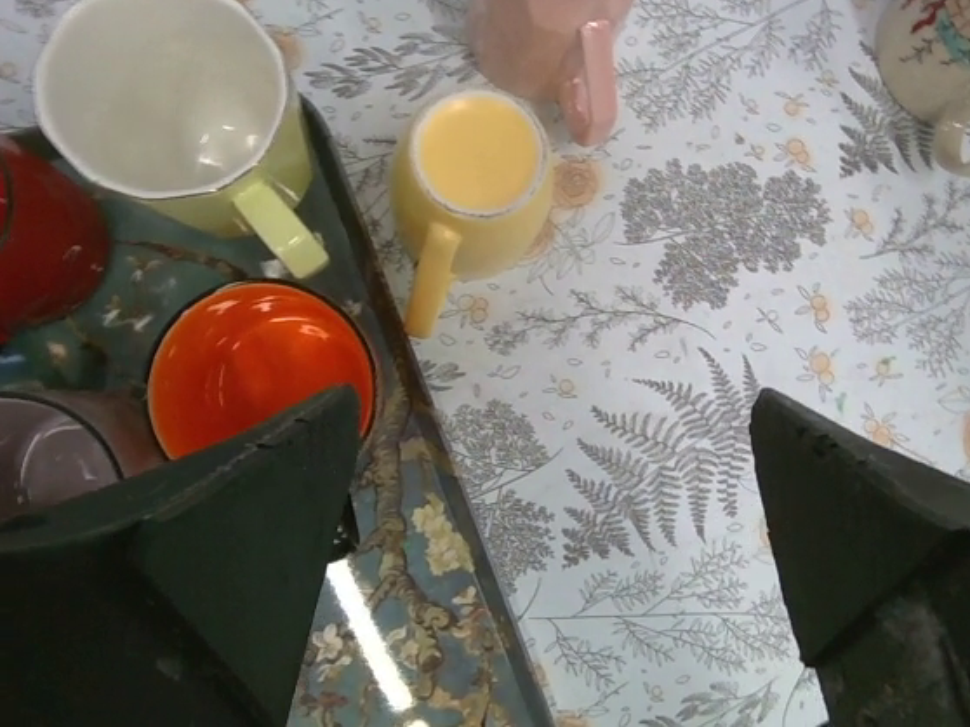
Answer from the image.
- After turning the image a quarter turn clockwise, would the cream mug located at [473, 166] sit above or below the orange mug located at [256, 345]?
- Below.
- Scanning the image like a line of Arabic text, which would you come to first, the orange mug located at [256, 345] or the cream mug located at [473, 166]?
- The cream mug.
